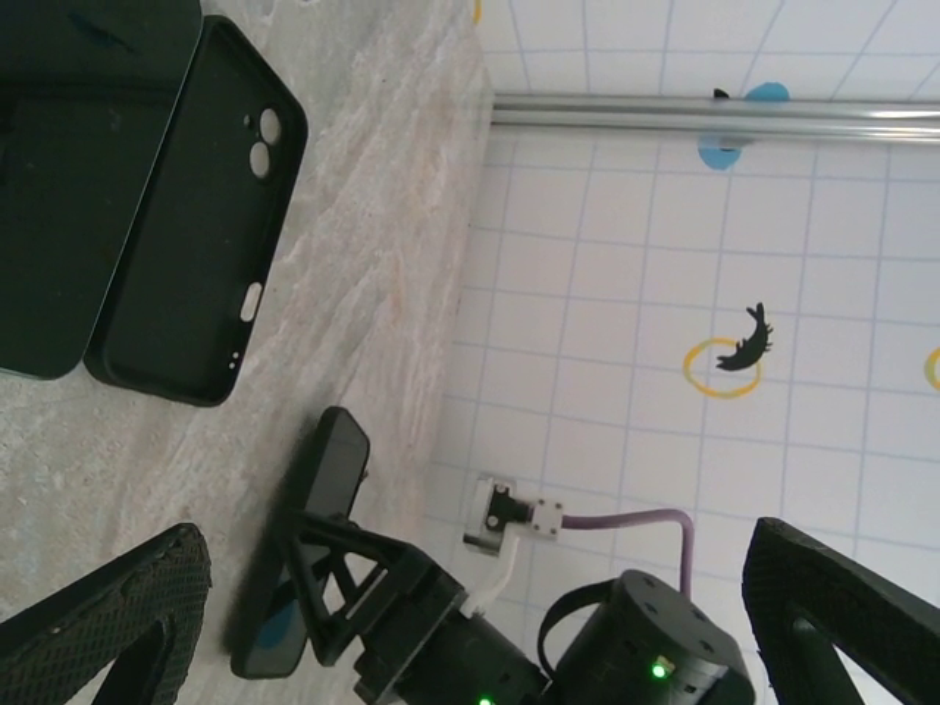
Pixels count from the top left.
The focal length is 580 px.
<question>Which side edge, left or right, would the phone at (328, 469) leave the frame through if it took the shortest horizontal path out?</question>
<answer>left</answer>
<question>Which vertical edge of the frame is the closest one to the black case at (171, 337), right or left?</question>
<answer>left</answer>
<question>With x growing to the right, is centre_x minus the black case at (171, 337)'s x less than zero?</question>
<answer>no</answer>
